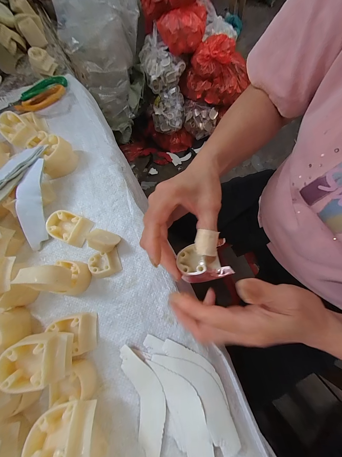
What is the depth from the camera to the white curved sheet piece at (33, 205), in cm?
28.0
